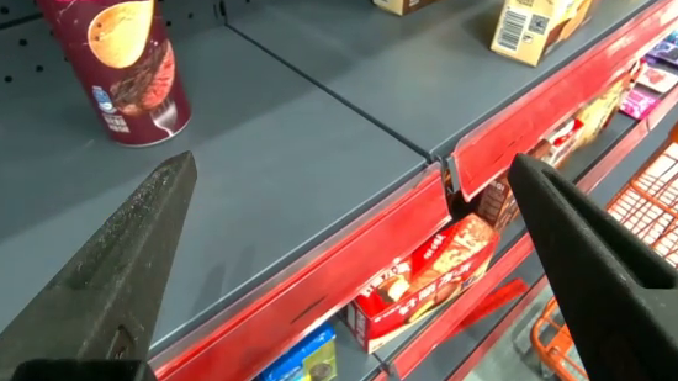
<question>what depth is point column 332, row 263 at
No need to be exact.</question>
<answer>24 centimeters</answer>
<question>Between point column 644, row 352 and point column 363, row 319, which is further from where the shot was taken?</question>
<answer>Point column 363, row 319</answer>
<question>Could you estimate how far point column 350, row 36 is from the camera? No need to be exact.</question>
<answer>38 centimeters</answer>
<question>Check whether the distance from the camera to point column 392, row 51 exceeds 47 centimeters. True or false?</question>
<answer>False</answer>
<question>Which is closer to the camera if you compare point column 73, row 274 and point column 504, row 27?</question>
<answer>Point column 73, row 274</answer>
